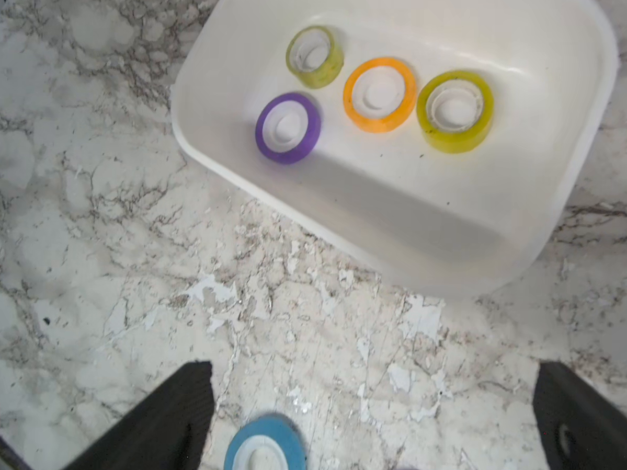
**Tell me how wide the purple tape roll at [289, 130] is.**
53 mm

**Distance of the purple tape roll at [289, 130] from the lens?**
278 mm

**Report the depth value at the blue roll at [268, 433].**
220 mm

